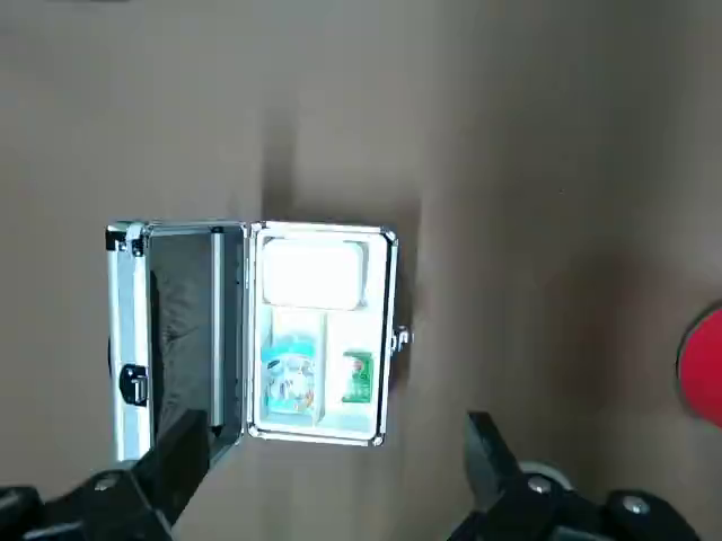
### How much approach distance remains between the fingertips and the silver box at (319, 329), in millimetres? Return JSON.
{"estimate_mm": 351}

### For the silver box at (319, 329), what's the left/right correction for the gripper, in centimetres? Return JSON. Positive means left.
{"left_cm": 4.8}

